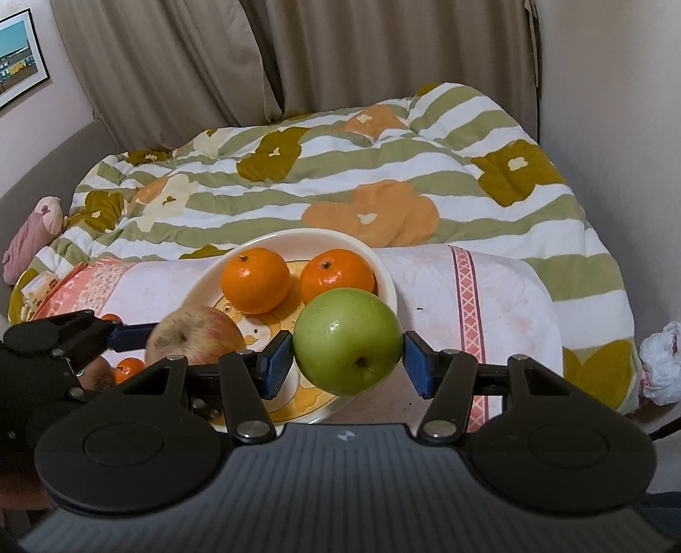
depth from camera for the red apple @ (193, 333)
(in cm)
about 17.2 centimetres
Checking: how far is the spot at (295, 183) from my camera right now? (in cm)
about 82.1 centimetres
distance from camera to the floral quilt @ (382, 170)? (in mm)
about 724 millimetres
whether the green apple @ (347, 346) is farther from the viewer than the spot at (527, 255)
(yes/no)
no
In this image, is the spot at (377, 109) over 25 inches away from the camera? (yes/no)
yes
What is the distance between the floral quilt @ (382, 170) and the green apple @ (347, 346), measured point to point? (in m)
about 0.660 metres
